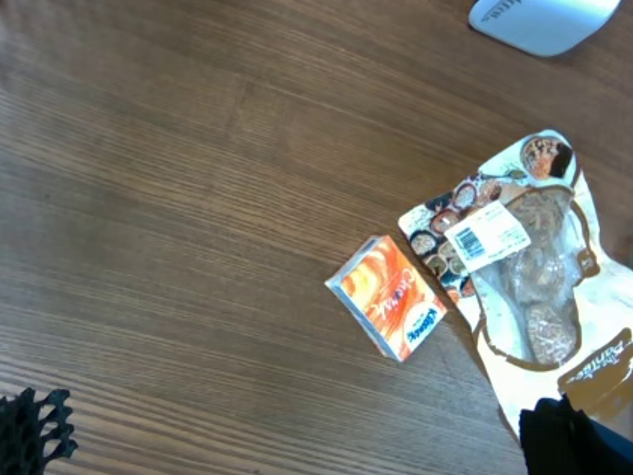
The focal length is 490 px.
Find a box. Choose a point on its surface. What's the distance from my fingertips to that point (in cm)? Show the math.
Where the fingertips would meet: at (279, 427), depth ~ 9.5 cm
Box: at (392, 294), depth ~ 32.7 cm
Ahead = object depth - fingertip depth = 32.7 - 9.5 = 23.2 cm
Right of the fingertips ~ 7.3 cm
Down from the fingertips ~ -0.7 cm
Total distance = sqrt(ahead**2 + right**2 + down**2) = sqrt(23.2**2 + 7.3**2 + (-0.7)**2) = 24.3 cm
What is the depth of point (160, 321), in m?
0.321
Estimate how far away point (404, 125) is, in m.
0.366
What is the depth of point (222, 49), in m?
0.334
